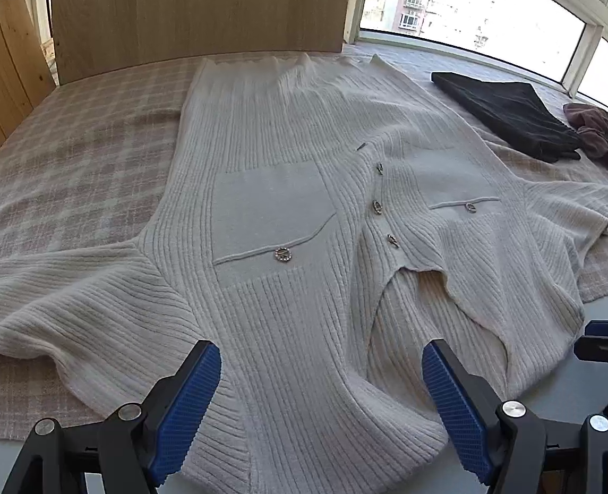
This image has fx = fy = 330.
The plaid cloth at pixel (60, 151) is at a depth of 293 mm.
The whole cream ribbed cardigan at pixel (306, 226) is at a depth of 232 mm.
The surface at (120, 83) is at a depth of 415 mm.
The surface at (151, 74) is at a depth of 437 mm.
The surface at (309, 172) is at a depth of 274 mm.
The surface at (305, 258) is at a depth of 213 mm.
